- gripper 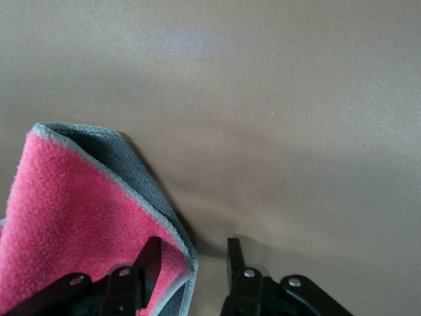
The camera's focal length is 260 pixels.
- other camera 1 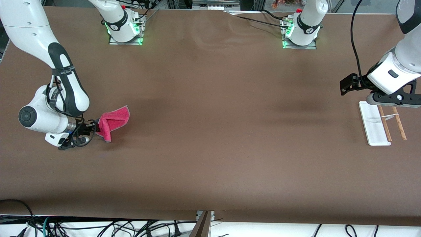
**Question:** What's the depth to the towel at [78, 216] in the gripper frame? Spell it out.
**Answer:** thirteen centimetres

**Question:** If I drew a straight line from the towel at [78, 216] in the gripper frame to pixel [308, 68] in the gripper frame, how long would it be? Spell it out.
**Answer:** fifteen centimetres

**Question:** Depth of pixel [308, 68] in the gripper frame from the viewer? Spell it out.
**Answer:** fourteen centimetres

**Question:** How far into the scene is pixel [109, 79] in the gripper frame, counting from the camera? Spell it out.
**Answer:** fifteen centimetres

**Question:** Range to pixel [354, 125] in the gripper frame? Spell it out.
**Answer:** fourteen centimetres

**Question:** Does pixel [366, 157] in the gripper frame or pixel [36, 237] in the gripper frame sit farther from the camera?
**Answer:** pixel [366, 157] in the gripper frame

